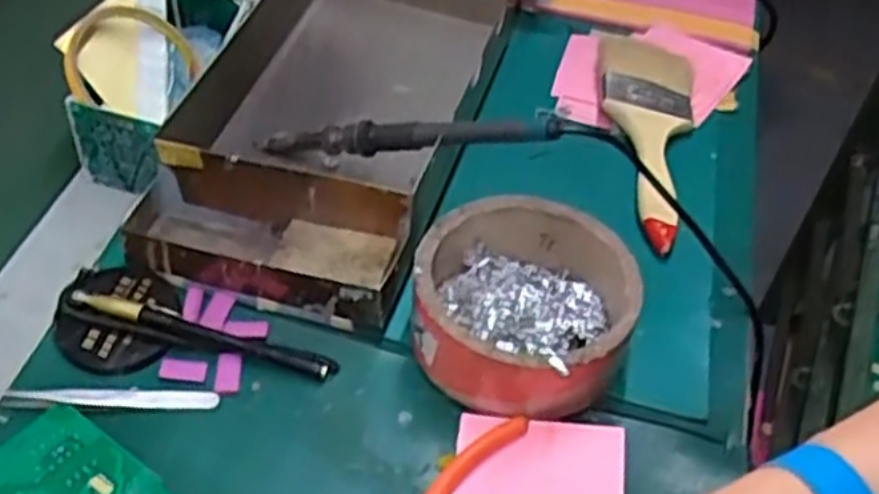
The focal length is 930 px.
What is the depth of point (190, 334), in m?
0.514
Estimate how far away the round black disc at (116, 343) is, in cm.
52.9
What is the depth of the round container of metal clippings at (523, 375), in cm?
52.2
